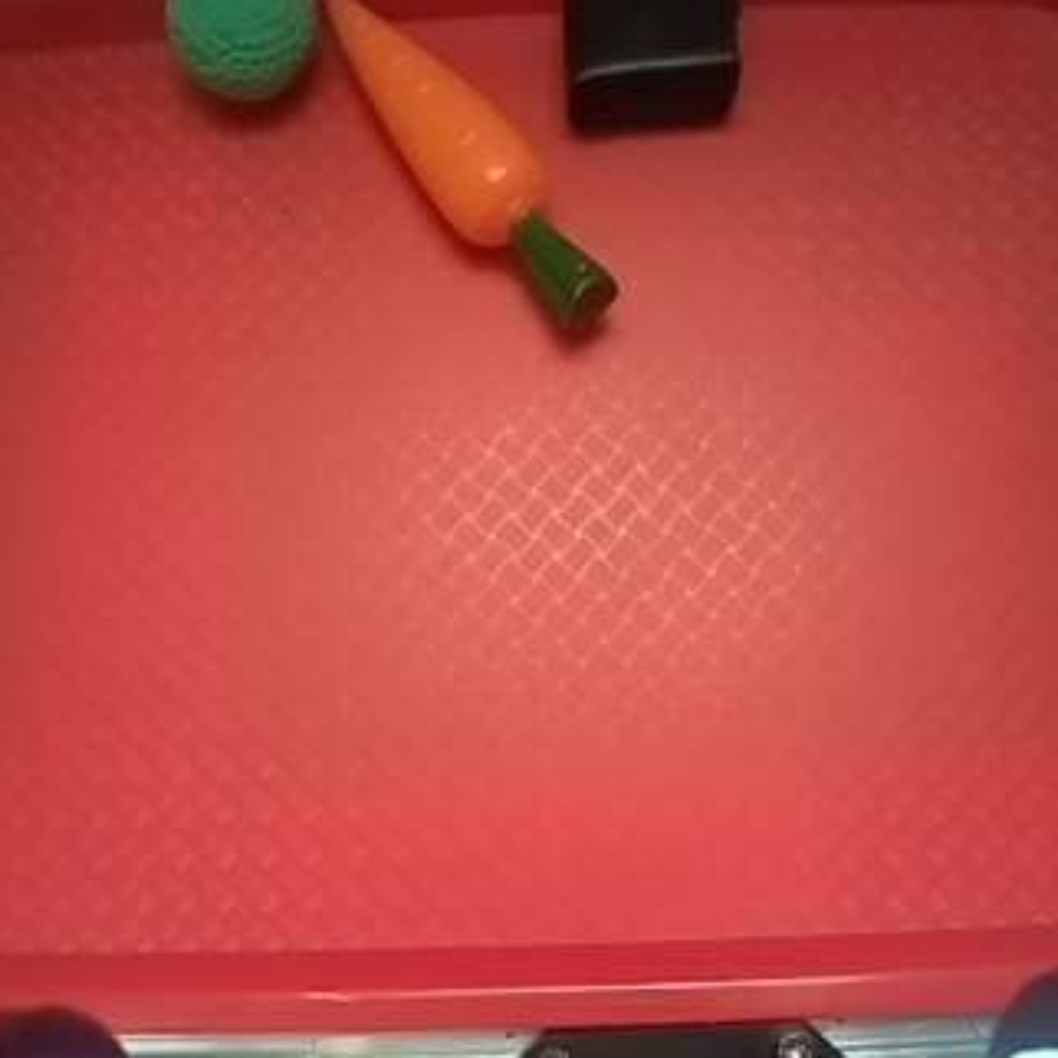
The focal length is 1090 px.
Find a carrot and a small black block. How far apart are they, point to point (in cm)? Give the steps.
Carrot: at (487, 179), depth ≈ 29.5 cm
Small black block: at (645, 14), depth ≈ 29.8 cm
Offset in the image plane ≈ 6.7 cm
Depth offset = 29.8 - 29.5 = 0.3 cm
Straight-line distance = √(offset in the image plane² + depth offset²) = √(6.7² + 0.3²) = 6.7 cm
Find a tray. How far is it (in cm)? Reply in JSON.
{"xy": [290, 639], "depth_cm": 30.2}
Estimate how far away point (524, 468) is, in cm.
30.6
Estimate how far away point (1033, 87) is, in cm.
31.3
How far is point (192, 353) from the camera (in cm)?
31.1
